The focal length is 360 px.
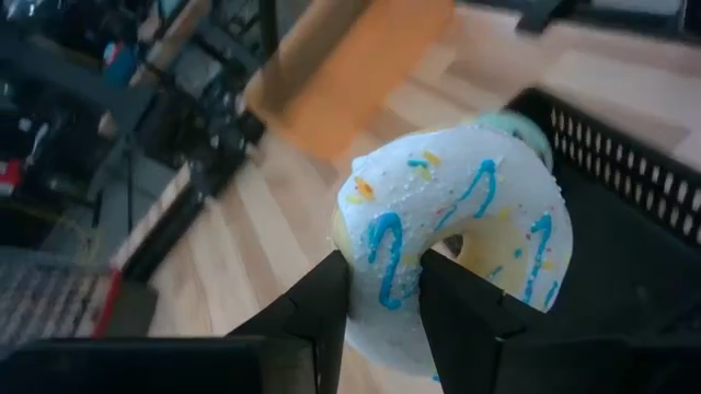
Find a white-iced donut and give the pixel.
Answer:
(460, 236)

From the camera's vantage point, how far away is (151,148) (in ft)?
1.58

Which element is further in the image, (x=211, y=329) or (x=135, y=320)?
(x=135, y=320)

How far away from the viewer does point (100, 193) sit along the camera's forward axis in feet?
14.60

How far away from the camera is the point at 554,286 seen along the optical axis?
112mm

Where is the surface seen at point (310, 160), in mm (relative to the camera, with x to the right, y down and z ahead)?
(-55, -52, 459)

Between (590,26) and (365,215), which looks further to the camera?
(590,26)

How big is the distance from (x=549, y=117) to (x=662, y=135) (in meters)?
0.07

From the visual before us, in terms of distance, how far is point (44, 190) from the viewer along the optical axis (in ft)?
13.48

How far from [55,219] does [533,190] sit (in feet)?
18.18

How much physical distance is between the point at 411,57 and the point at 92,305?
0.53 meters

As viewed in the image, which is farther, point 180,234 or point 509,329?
point 180,234

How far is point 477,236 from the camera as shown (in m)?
0.11

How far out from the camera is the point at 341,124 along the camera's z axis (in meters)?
0.41

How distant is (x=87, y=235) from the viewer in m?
4.04

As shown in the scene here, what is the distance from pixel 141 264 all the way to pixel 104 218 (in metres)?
4.05

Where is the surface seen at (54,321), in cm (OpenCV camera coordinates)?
(-38.4, 15.5, 45.1)

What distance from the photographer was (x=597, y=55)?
27.4 cm
